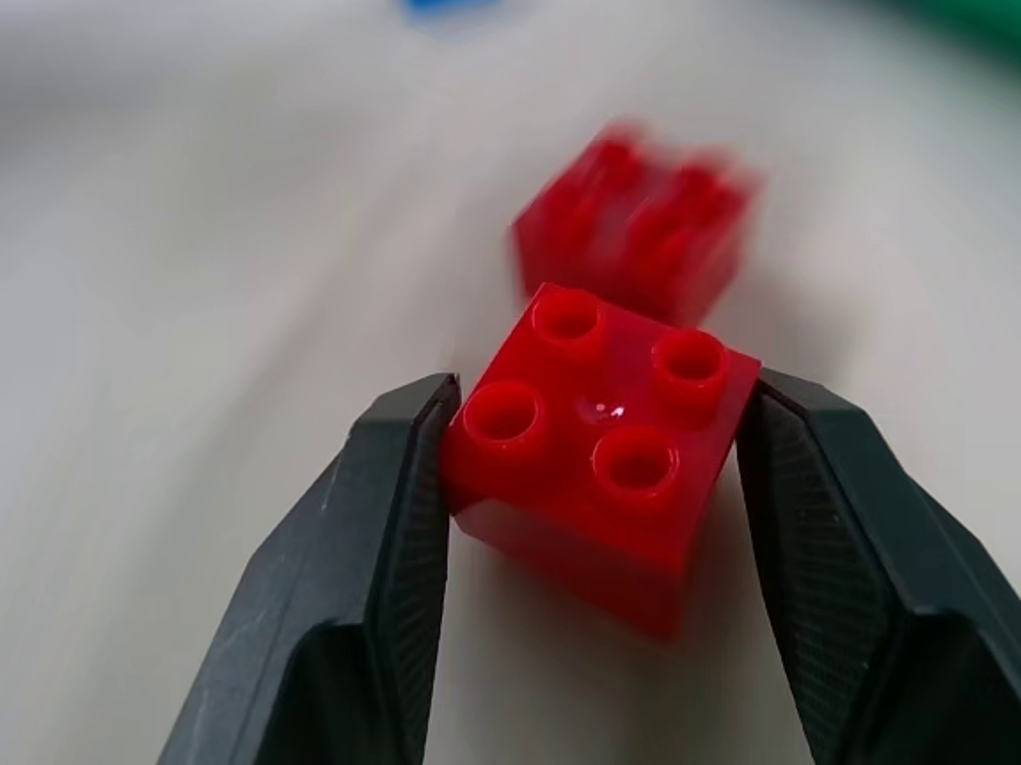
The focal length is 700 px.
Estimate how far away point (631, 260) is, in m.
0.11
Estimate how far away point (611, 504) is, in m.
0.08
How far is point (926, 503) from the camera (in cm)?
6.5
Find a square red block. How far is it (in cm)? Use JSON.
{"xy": [586, 449], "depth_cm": 8.1}
